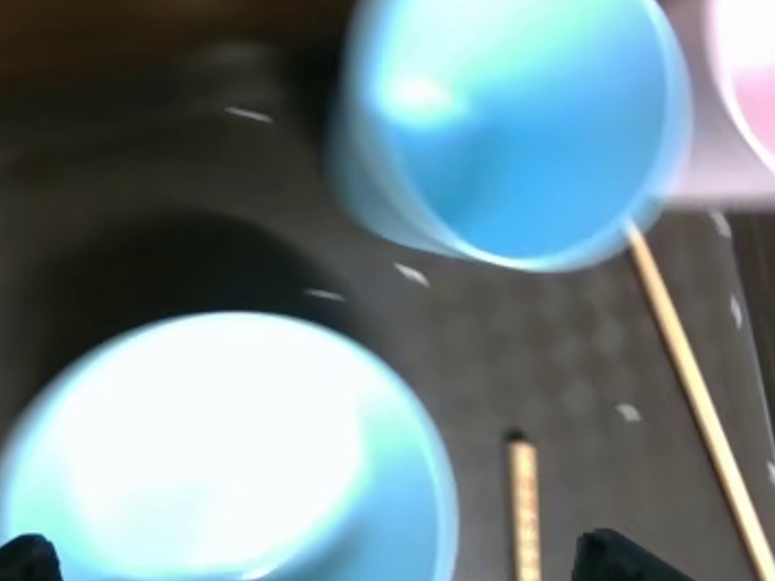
Query: Determine whether the gripper lies to the right or left of the wooden chopstick at column 664, row 309 in image coordinates.
Result: Left
Query: If the gripper were moved 8.2 centimeters forward, would its fingertips pass beyond the wooden chopstick at column 664, row 309? (yes/no)
Result: No
